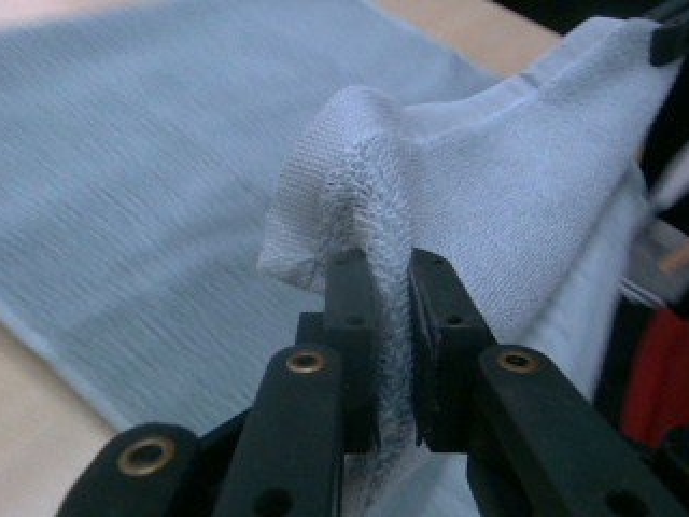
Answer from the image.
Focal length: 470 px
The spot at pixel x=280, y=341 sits 7.0 in from the camera.
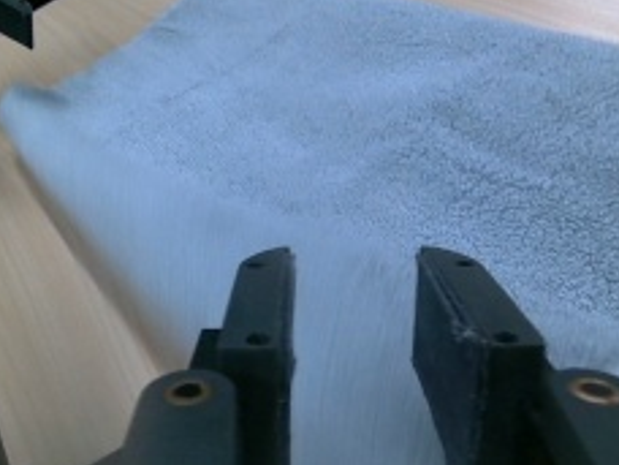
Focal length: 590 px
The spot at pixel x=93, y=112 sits 13.9 in from the camera.
